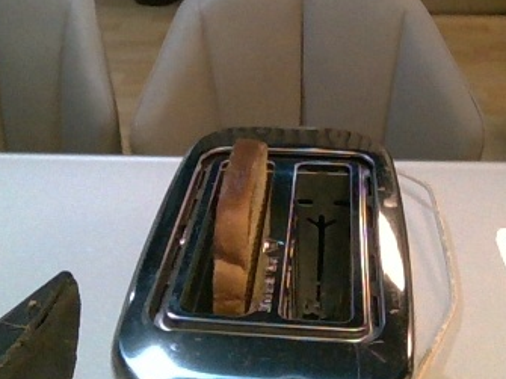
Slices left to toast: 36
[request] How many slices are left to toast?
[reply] There are 36 slices left to toast.
[request] how much left or right till im lined up with the toaster at (x=269, y=376)
Measure in m.
[reply] 0.011 m to the left
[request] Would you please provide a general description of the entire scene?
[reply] A shiny metallic toaster with a slice of bread in its left slot stands on a white table, while its right slot is empty. Light-coloured upholstered chairs are positioned behind the table. A dark object is partly visible at the lower left edge of the view.
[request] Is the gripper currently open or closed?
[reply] The gripper's state cannot be determined with certainty, as only a dark shape at the lower left edge is visible.
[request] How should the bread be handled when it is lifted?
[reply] Grip it gently to avoid crushing it.
